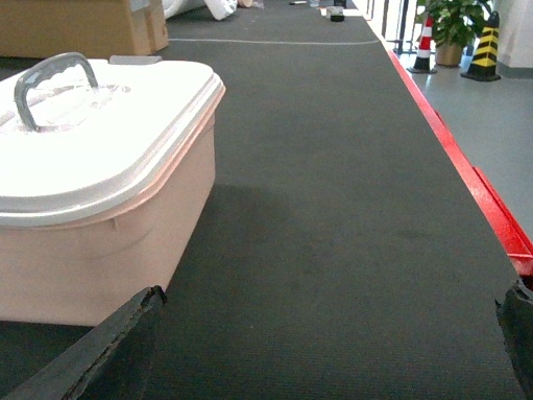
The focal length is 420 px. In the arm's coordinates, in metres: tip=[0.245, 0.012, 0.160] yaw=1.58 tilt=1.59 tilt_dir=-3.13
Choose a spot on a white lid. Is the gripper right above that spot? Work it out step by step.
White lid: at (106, 140)
Where the gripper would land: below the image
Error right in the image ≈ -0.153 m
Error up in the image ≈ 0.220 m
Image right, in the arm's axes = (cos(yaw), sin(yaw)) = (cos(1.58), sin(1.58)) = (-0.009, 1.000)
Image up, in the arm's axes = (-sin(yaw), cos(yaw)) = (-1.000, -0.009)
Move = error right * image right + error up * image up = -0.153 * (-0.009, 1.000) + 0.220 * (-1.000, -0.009) = (-0.219, -0.155) m
Target = tip + move = (0.245, 0.012) + (-0.219, -0.155) = (0.026, -0.143) m
Length of the move = sqrt((-0.219)^2 + (-0.155)^2) = 0.268 m
Lined up (within 0.02 m)? 0.268 >= 0.02, so no
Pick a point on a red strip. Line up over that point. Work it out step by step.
Red strip: at (528, 262)
Where the gripper would land: below the image
Error right in the image ≈ 0.251 m
Error up in the image ≈ 0.298 m
Image right, in the arm's axes = (cos(yaw), sin(yaw)) = (cos(1.58), sin(1.58)) = (-0.009, 1.000)
Image up, in the arm's axes = (-sin(yaw), cos(yaw)) = (-1.000, -0.009)
Move = error right * image right + error up * image up = 0.251 * (-0.009, 1.000) + 0.298 * (-1.000, -0.009) = (-0.300, 0.248) m
Target = tip + move = (0.245, 0.012) + (-0.300, 0.248) = (-0.055, 0.260) m
Length of the move = sqrt((-0.300)^2 + 0.248^2) = 0.389 m
Lined up already (within 0.02 m)? 0.389 >= 0.02, so no
